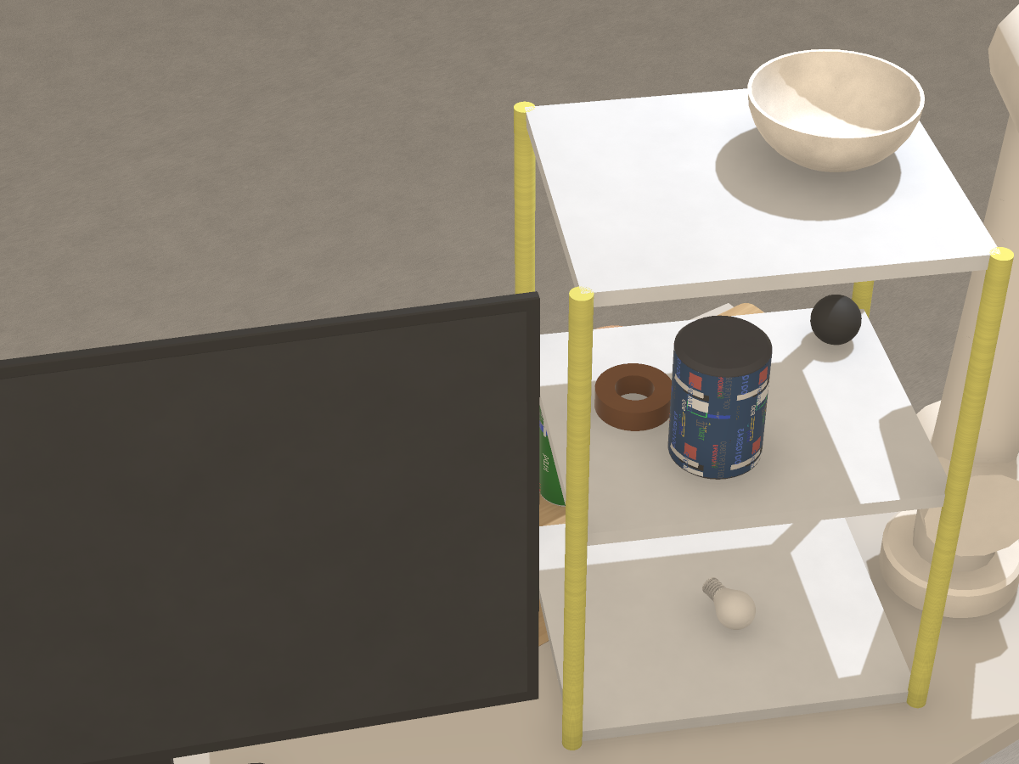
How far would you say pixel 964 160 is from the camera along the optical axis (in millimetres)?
3457

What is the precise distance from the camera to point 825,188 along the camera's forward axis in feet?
4.500

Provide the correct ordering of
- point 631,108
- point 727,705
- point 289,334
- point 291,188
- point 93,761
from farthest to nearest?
point 291,188 → point 727,705 → point 631,108 → point 93,761 → point 289,334

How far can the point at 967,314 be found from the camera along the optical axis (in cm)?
152.5

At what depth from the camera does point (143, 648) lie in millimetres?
1308

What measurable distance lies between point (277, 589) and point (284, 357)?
20.1 centimetres

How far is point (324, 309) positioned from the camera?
3.114 m

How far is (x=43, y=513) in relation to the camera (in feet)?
3.985

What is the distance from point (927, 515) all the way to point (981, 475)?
0.059m

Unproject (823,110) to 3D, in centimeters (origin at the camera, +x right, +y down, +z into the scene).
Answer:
(24.0, -20.8, 143.7)

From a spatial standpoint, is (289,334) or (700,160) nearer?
(289,334)

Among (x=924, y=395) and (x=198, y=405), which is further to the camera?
(x=924, y=395)

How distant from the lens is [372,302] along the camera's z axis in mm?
3128

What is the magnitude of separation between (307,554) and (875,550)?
25.96 inches

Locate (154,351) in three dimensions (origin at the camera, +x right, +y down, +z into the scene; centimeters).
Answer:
(-21.8, -1.9, 115.4)

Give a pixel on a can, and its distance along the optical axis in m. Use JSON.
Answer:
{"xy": [718, 396], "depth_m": 1.404}

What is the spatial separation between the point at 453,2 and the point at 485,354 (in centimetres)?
285.4

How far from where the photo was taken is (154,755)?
4.523 feet
